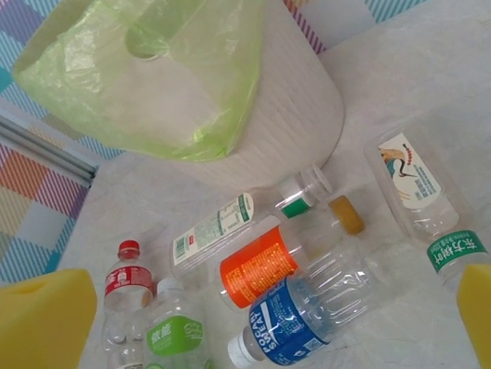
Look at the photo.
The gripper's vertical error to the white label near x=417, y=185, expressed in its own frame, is 8.9 cm down.
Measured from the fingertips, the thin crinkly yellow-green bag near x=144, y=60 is 23.8 cm away.
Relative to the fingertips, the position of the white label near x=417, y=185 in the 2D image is higher.
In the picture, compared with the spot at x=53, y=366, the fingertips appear higher.
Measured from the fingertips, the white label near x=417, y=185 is 24.1 cm away.
